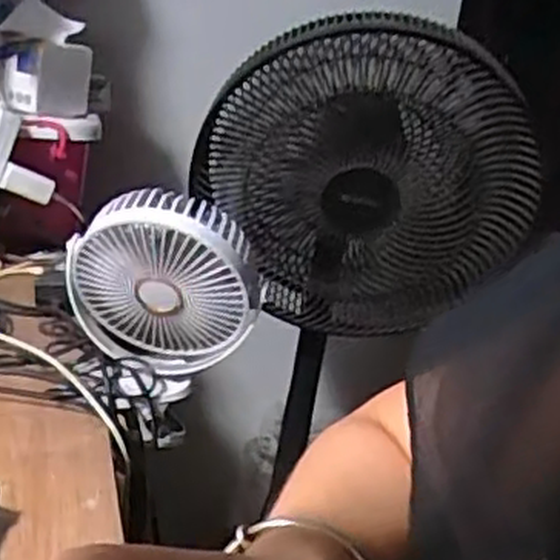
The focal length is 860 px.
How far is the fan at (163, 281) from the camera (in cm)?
69.5
